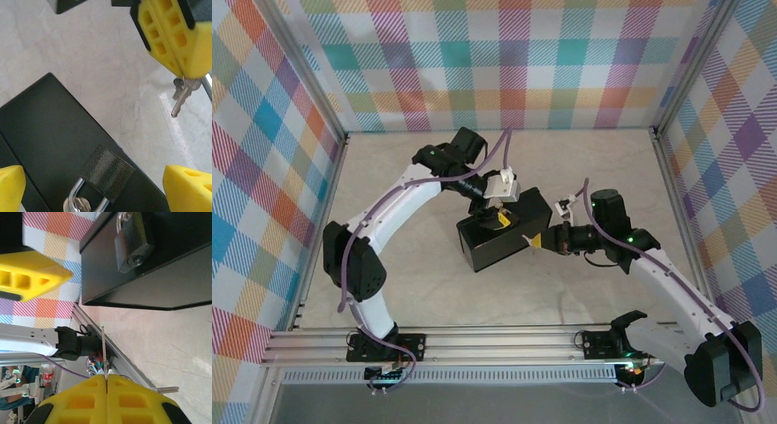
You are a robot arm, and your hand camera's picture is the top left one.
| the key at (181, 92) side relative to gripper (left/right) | right |
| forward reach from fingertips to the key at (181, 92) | 48 mm |
